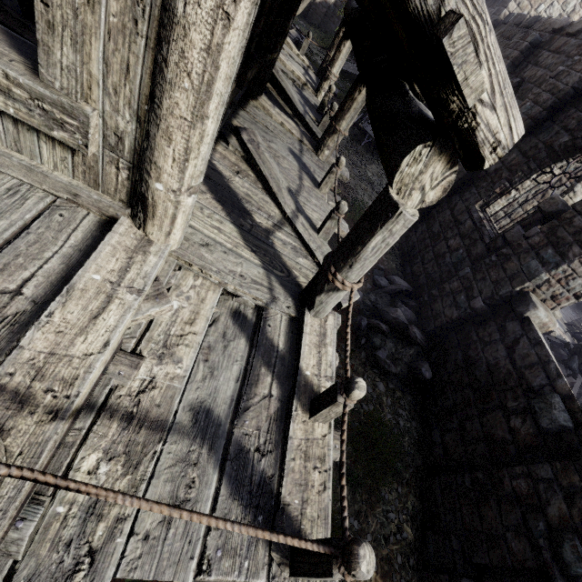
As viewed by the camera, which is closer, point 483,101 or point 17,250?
point 483,101

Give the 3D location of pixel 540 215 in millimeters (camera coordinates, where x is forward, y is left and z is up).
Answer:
(7246, -6216, 1891)

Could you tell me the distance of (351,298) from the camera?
3.15m

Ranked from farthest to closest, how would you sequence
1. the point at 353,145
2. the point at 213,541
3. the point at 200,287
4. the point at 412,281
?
1. the point at 353,145
2. the point at 412,281
3. the point at 200,287
4. the point at 213,541

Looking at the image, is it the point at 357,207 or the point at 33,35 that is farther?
the point at 357,207

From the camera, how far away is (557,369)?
536cm

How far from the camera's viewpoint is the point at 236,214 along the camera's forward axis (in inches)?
156

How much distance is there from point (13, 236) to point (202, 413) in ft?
6.70

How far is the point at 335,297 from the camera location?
11.1 ft

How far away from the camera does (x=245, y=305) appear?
342cm

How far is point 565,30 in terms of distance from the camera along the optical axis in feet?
32.6

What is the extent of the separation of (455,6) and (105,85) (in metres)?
2.19

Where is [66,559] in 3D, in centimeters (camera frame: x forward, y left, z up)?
(171, 132, -158)

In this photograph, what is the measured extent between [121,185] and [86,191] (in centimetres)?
31

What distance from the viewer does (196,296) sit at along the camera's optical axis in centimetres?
308

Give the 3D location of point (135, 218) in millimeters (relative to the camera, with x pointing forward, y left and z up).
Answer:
(2678, 1435, 665)

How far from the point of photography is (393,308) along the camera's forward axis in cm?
788

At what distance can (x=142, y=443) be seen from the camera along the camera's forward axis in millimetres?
2188

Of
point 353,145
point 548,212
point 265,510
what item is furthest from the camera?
point 353,145

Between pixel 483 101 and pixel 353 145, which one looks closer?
pixel 483 101

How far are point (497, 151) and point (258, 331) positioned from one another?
2651mm

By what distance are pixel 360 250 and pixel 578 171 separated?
11.7m

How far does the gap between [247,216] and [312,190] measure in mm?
2113
